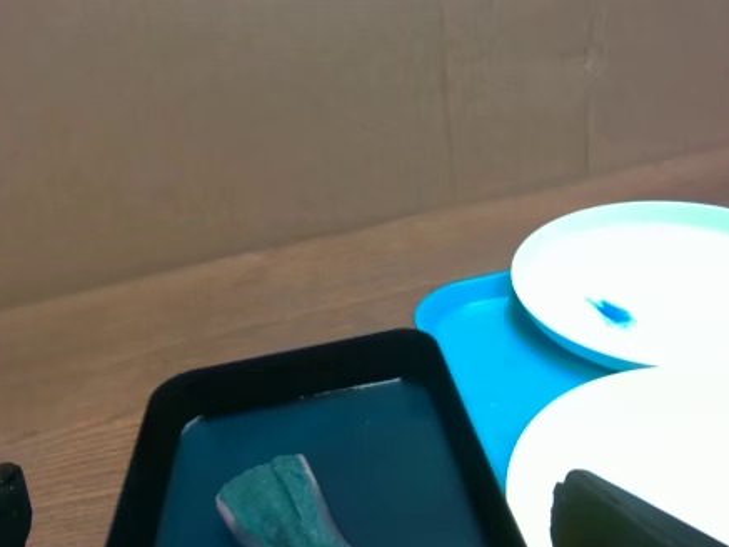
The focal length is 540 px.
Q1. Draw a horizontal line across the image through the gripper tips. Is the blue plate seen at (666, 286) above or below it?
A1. above

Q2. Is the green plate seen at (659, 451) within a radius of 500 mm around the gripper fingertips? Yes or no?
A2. yes

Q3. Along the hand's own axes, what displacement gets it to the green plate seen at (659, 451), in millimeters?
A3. right 183 mm, down 113 mm, forward 138 mm

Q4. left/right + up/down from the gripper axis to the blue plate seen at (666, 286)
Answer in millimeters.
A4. right 260 mm, down 83 mm

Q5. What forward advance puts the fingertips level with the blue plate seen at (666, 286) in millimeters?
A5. 271 mm

